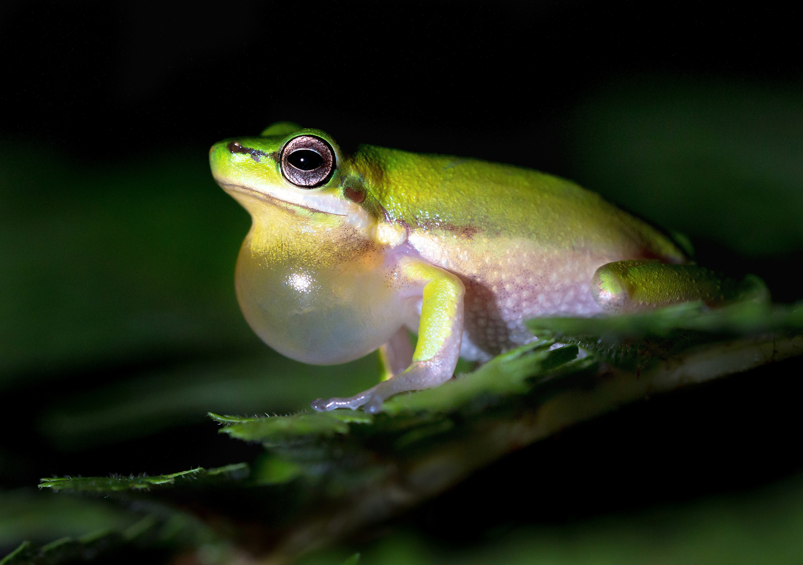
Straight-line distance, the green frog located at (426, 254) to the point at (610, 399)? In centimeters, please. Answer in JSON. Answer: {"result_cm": 1.6}
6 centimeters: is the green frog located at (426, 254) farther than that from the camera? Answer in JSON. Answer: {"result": false}
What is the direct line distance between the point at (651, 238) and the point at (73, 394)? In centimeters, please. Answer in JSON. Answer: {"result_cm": 3.4}
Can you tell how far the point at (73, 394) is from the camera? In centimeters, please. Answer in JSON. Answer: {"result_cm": 4.1}
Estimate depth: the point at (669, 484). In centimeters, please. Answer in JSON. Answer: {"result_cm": 2.5}
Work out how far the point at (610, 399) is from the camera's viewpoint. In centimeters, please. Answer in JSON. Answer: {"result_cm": 2.4}
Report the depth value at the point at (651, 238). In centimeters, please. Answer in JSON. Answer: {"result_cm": 3.9}
